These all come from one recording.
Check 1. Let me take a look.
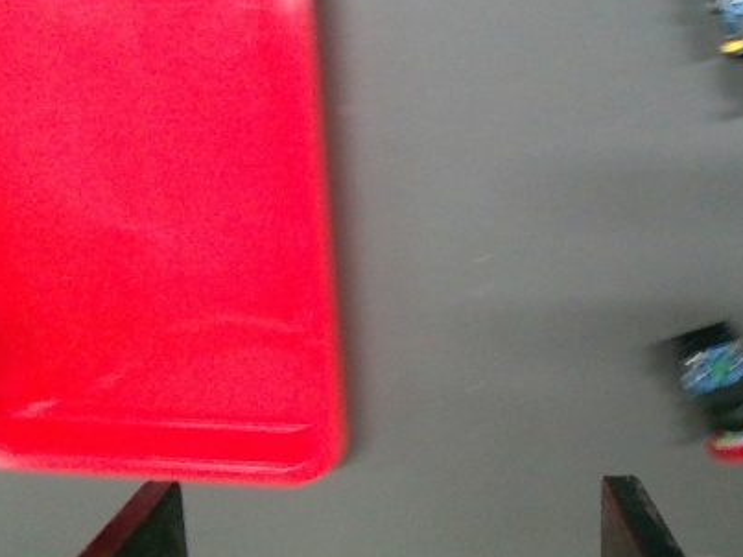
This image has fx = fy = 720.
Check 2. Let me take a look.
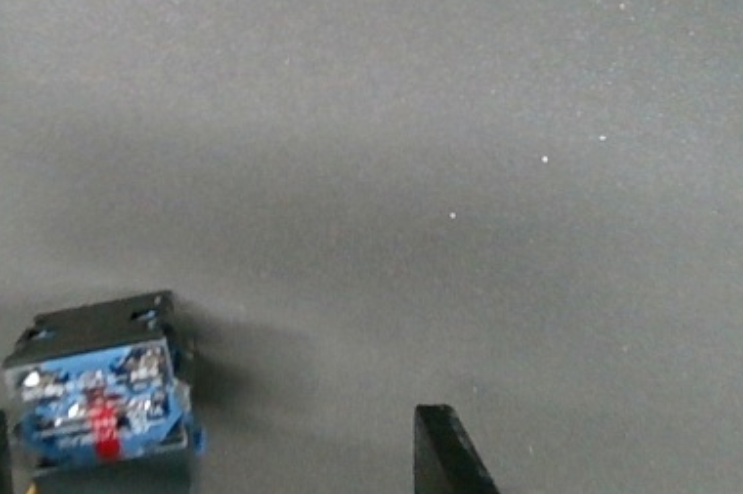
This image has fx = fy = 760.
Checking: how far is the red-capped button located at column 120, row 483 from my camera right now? It's about 5.8 inches away.
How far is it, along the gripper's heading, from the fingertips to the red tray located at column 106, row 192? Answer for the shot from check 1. Looks like 10.8 inches.
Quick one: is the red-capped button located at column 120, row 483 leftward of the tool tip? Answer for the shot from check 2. Yep.
